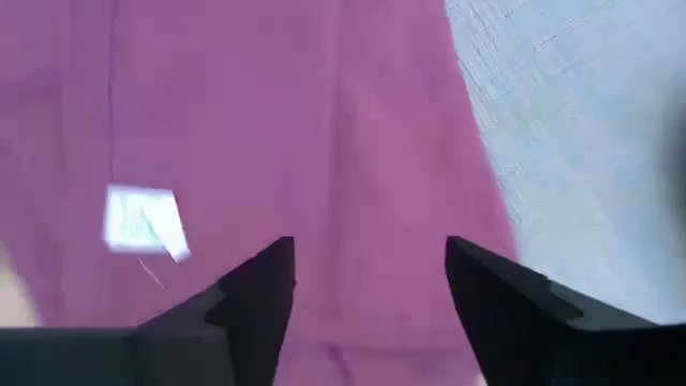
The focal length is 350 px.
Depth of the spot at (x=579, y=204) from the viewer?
23.5 cm.

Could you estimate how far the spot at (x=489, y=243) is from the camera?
20.9 cm.

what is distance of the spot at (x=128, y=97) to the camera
16.5 cm.

